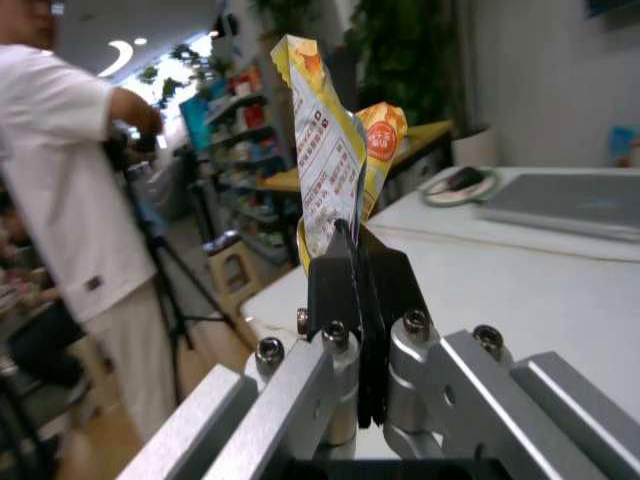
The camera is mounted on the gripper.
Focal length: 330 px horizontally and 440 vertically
Point 516,90 — depth (metres)?
=> 2.38
Quick one: the yellow wrapper at 330,165 nearer the lens than point 91,125?
=> yes
Would you say point 533,49 lies more than 1 meter from where the camera is?
=> yes
From this vantage point, how far off is point 482,43 (metres)?
=> 2.49
